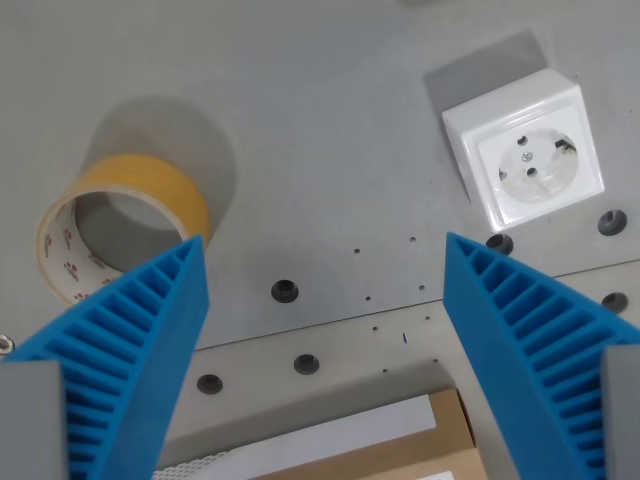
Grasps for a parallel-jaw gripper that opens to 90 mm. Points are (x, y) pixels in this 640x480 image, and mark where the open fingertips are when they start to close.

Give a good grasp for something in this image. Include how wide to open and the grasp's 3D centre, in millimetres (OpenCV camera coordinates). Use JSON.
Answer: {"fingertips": [[446, 177], [595, 118]], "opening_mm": 84, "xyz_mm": [108, -54, 335]}

